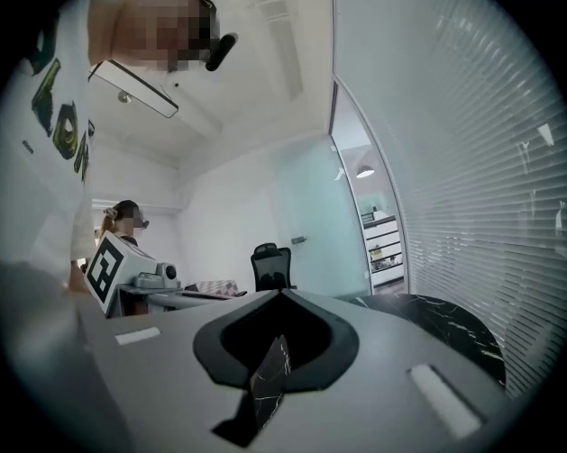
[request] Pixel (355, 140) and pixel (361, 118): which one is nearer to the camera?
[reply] Pixel (361, 118).
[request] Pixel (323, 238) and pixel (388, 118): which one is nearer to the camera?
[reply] Pixel (388, 118).
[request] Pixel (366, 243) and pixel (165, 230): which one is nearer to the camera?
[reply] Pixel (366, 243).
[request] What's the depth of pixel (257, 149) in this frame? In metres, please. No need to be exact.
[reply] 1.7 meters.
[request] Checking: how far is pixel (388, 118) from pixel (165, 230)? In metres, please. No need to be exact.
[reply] 2.9 meters.
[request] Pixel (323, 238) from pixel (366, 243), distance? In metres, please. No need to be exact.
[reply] 0.5 meters.
